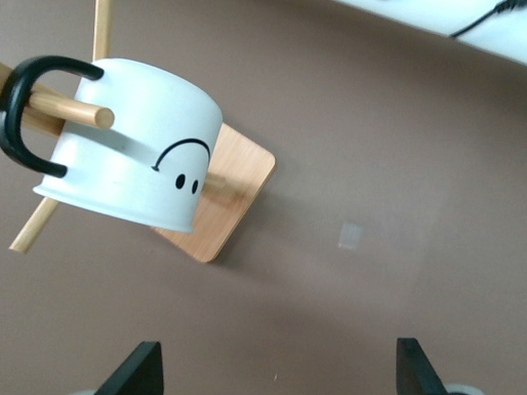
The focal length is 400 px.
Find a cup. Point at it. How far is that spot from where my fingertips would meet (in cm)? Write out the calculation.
Where the fingertips would meet: pixel (281, 348), depth ≈ 16.4 cm
Cup: pixel (137, 170), depth ≈ 21.6 cm
Forward = object depth - fingertip depth = 21.6 - 16.4 = 5.2 cm
Right of the fingertips ≈ -8.2 cm
Down from the fingertips ≈ -7.7 cm
Total distance = sqrt(forward^2 + right^2 + down^2) = sqrt(5.2^2 + (-8.2)^2 + (-7.7)^2) = 12.4 cm
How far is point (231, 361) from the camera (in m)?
0.48
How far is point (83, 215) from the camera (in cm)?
51.2
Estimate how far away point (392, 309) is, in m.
0.47
